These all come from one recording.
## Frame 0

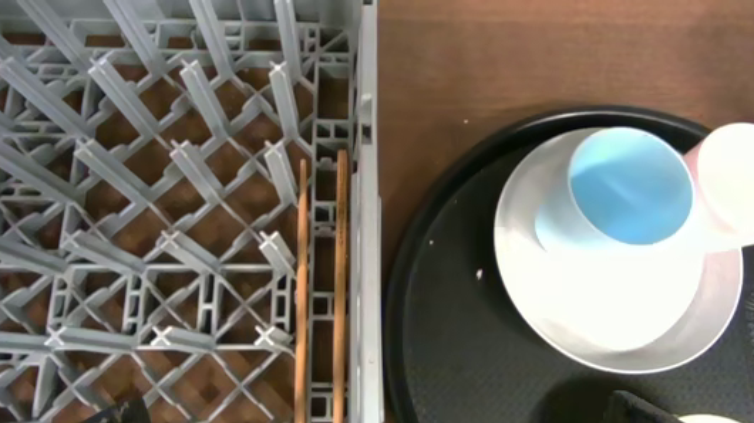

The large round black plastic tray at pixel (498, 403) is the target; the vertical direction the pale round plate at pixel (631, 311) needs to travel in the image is down.
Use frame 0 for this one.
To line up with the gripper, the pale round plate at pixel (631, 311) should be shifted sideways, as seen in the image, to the left.
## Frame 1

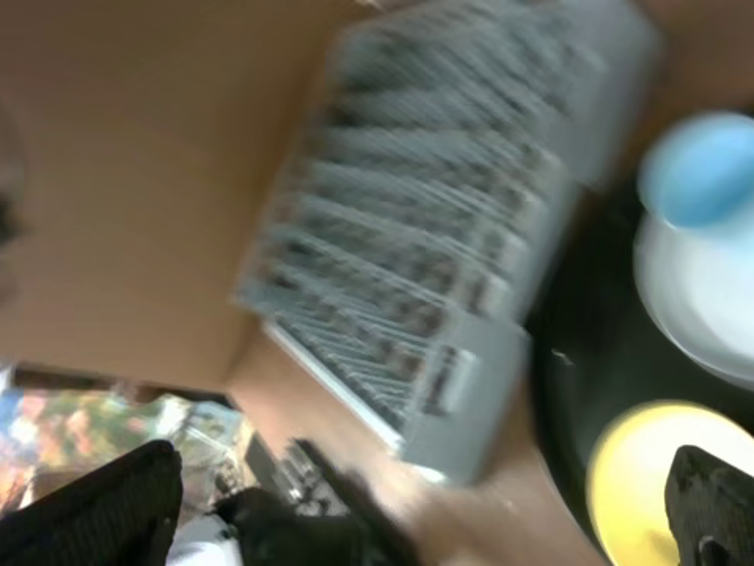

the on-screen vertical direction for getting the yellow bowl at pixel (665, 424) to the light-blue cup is up
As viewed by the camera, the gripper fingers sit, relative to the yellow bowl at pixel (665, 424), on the left.
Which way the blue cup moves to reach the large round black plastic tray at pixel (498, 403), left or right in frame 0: left.
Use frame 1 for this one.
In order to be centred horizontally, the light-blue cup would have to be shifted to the left.
